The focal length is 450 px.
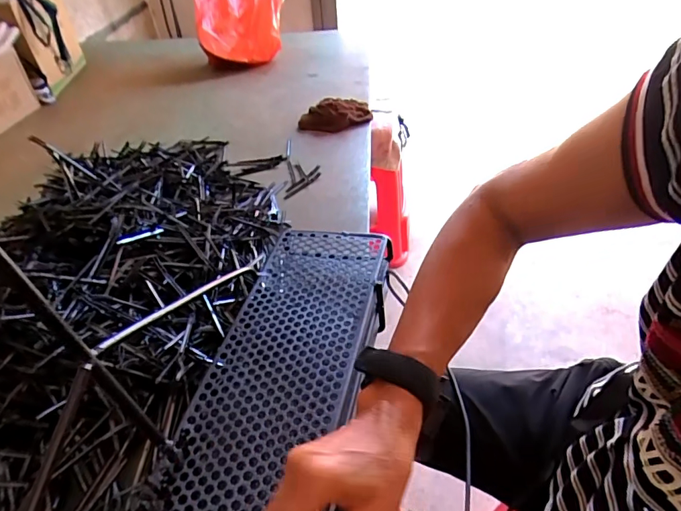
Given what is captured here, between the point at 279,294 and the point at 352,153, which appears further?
the point at 352,153

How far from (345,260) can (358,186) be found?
0.946 ft

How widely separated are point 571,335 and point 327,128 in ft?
2.77

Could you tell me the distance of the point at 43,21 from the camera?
1.07 m

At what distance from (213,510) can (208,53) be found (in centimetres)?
108.9

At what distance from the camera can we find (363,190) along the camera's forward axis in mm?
788

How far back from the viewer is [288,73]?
1.16m

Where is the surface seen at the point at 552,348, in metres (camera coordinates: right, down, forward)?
(0.558, 0.245, 1.188)

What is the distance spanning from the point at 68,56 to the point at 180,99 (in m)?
0.44

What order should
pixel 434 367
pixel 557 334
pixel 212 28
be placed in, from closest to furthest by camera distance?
pixel 434 367
pixel 212 28
pixel 557 334

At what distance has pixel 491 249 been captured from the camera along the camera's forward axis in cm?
36.5

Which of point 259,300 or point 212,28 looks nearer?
point 259,300

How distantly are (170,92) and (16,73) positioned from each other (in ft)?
1.16

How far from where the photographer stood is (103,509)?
1.408ft

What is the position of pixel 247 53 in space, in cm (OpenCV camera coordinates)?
(-23.1, -50.6, 113.9)

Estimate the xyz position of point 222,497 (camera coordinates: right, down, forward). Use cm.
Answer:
(-9.4, 19.3, 36.1)

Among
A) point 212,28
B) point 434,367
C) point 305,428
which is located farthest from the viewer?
point 212,28

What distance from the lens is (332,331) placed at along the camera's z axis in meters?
0.47

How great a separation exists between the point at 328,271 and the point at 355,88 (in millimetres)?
674

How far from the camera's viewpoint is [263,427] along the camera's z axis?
40.4cm

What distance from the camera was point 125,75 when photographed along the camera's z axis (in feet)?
4.24

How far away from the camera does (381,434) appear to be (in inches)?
11.70

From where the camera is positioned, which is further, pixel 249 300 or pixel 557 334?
pixel 557 334
